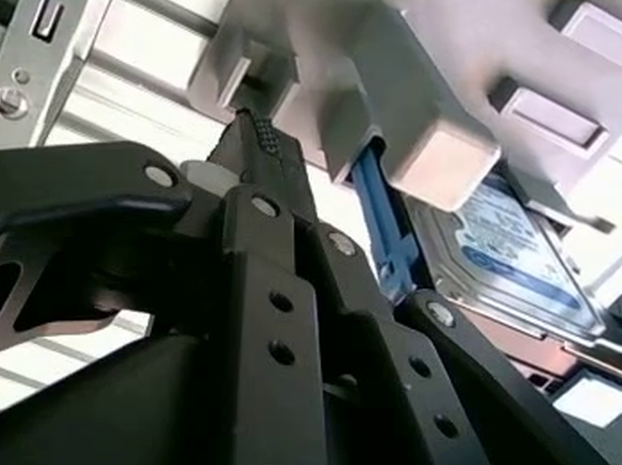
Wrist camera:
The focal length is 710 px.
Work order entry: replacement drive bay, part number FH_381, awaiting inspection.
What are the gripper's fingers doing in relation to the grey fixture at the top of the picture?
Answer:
The fingers reach up toward the grey fixture, but it isn't clear that they are holding anything.
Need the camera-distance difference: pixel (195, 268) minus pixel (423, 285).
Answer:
-0.149 meters
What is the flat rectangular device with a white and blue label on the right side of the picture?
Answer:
A hard disk drive
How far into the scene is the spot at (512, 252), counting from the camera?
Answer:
0.314 meters
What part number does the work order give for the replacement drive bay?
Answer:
FH_381
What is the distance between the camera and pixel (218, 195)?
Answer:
0.128 meters
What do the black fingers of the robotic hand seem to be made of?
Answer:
Black metal or hard plastic
